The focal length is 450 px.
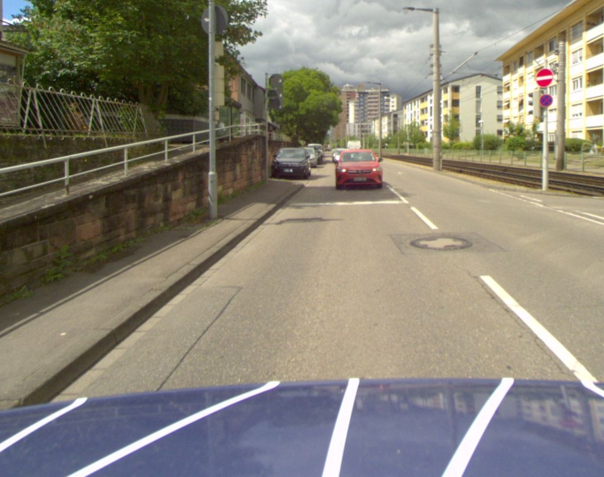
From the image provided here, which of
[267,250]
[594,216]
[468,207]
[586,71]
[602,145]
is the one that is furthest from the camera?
[586,71]

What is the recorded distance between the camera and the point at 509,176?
2239 centimetres

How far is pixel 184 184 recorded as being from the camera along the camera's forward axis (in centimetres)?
903

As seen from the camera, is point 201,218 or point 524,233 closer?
point 524,233

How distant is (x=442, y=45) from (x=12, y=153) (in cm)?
2318

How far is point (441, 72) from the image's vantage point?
81.3 ft

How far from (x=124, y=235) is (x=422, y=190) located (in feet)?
37.3

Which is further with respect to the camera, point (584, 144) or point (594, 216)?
point (584, 144)

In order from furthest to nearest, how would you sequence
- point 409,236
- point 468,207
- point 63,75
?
point 63,75
point 468,207
point 409,236

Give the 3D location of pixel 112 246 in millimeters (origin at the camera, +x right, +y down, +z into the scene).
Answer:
(-2484, 58, 6569)

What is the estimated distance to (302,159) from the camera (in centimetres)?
2257

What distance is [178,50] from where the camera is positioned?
1185 centimetres

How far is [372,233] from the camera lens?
347 inches

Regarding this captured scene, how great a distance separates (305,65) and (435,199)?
2694 inches

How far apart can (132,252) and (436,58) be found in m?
22.7

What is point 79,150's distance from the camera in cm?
981

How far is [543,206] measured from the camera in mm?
11248

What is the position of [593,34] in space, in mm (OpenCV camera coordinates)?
(25954, -17766, 35165)

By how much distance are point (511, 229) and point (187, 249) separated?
5.94 m

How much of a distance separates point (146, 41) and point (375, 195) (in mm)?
8234

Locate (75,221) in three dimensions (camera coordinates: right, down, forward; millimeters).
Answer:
(-2545, -250, 5603)

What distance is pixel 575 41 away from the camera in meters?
39.2

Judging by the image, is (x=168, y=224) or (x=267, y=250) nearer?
(x=267, y=250)
